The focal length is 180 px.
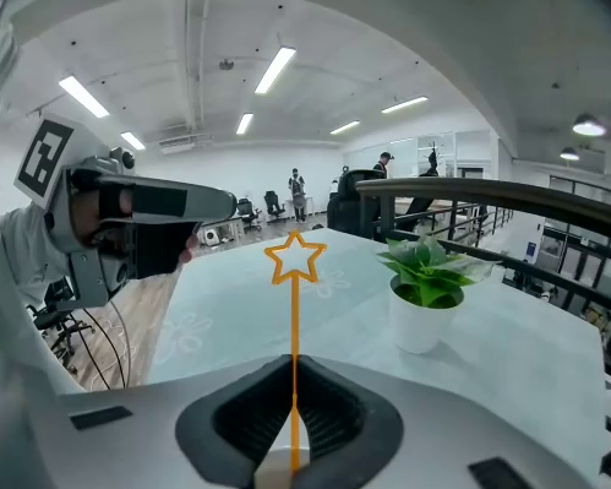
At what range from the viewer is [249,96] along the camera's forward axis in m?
3.613

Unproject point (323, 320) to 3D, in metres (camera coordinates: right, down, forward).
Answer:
(0.036, 0.145, 0.335)

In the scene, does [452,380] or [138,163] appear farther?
[138,163]

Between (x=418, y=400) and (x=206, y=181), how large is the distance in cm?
607.0

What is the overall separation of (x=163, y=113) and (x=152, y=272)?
525.2 cm

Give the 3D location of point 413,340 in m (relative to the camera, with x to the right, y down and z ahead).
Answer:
(0.155, 0.132, 0.221)

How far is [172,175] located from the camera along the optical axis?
14.862 ft

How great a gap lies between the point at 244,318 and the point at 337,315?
19.6cm

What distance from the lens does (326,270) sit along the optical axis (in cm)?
55.2

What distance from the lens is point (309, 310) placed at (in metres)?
0.370

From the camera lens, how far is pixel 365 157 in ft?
18.453

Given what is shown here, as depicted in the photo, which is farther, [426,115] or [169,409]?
[426,115]

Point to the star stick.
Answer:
(293, 318)

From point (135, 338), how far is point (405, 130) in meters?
6.664

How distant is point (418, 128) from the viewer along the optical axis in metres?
4.073

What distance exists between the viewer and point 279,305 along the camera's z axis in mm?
396

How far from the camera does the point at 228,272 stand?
61.0 cm

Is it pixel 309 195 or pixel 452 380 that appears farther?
pixel 309 195
